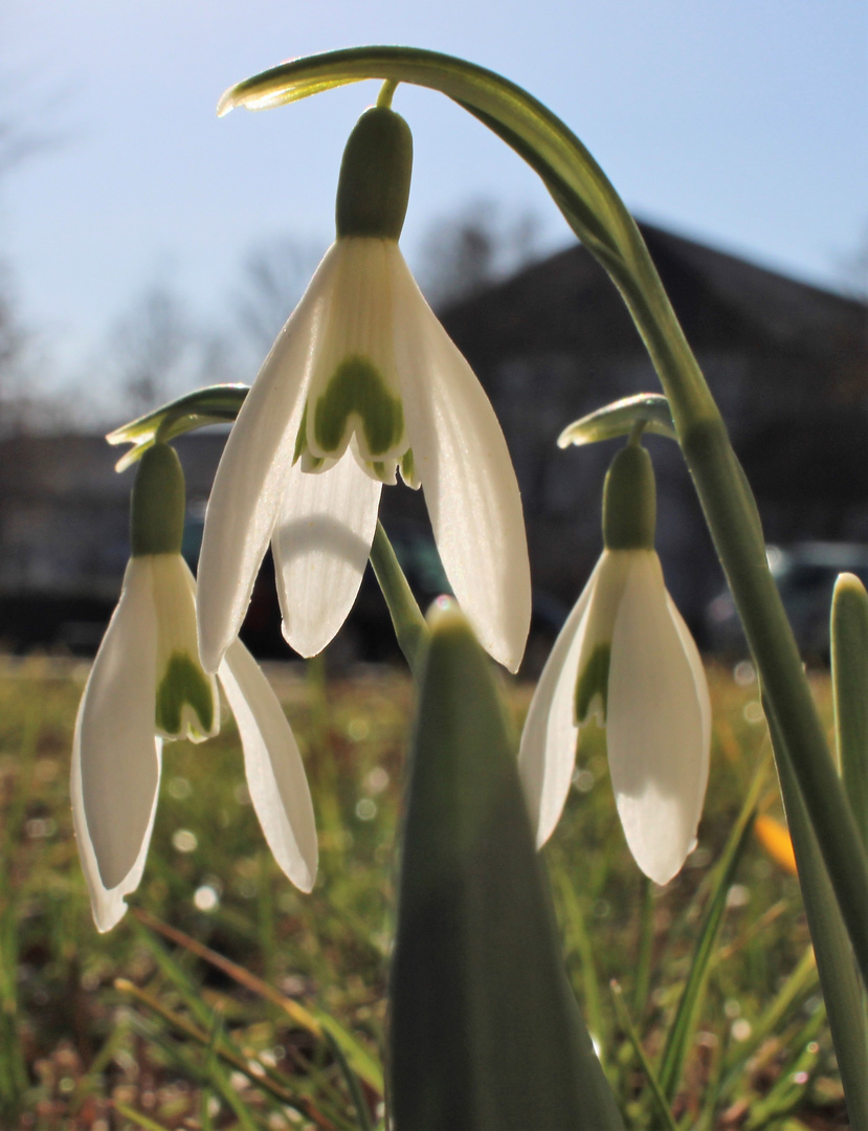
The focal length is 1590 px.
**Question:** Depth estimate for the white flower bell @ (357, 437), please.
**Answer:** 0.097 m from the camera.

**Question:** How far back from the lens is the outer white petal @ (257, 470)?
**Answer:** The outer white petal @ (257, 470) sits about 0.092 m away.

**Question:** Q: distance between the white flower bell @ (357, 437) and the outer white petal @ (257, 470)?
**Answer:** I'd say 0.008 m.

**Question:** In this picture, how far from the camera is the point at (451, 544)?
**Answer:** About 0.093 m.

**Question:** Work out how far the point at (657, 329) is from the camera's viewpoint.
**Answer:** It's about 0.089 m away.

